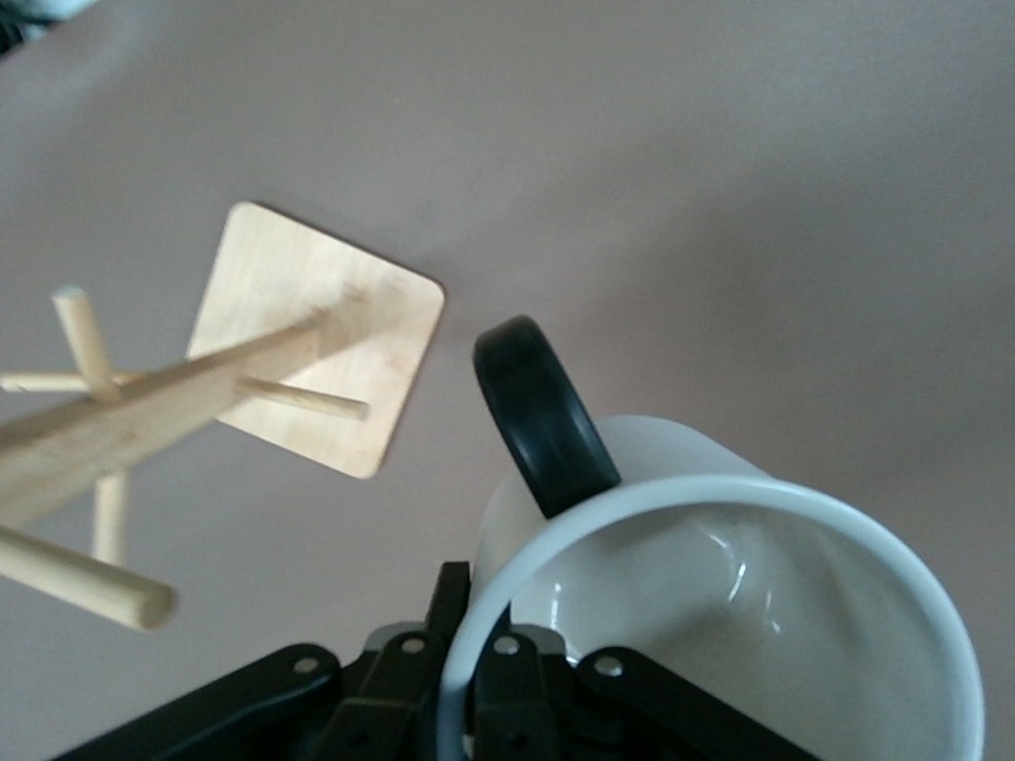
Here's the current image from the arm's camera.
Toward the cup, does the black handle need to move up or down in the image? down
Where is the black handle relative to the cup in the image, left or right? left
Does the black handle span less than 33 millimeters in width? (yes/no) yes
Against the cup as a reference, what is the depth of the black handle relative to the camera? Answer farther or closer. closer
